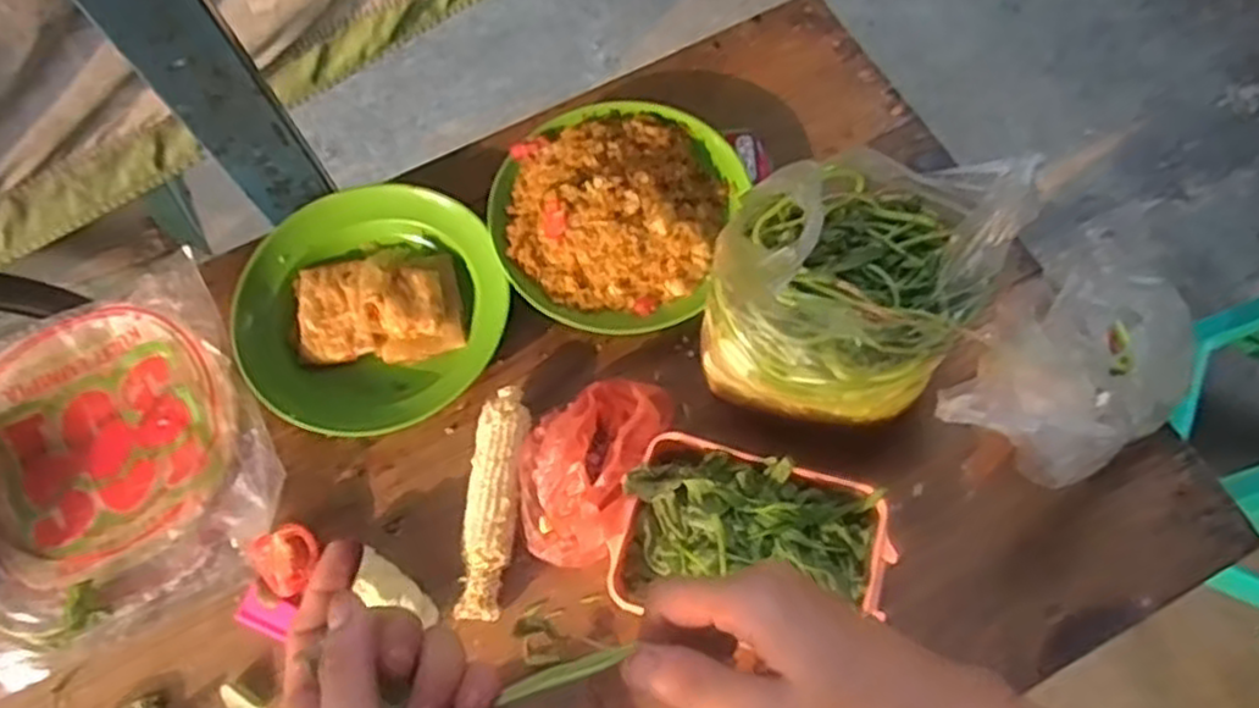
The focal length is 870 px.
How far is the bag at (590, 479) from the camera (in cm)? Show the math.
Edge pixels: (623, 378), (538, 558)
True size ≈ 14.1 cm
Size in the image = √((623 - 538)² + (558 - 378)²) = 199 px
Depth = focal length × true size / size in the image = 870 × 14.1 / 199 = 61.6 cm
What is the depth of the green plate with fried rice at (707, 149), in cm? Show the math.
Edge pixels: (489, 192), (748, 190)
True size ≈ 21.2 cm
Size in the image = √((748 - 489)² + (192 - 190)²) = 259 px
Depth = focal length × true size / size in the image = 870 × 21.2 / 259 = 71.2 cm
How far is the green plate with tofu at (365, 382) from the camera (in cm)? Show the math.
Edge pixels: (231, 310), (510, 310)
True size ≈ 22.4 cm
Size in the image = 510 - 231 = 279 px
Depth = focal length × true size / size in the image = 870 × 22.4 / 279 = 69.8 cm
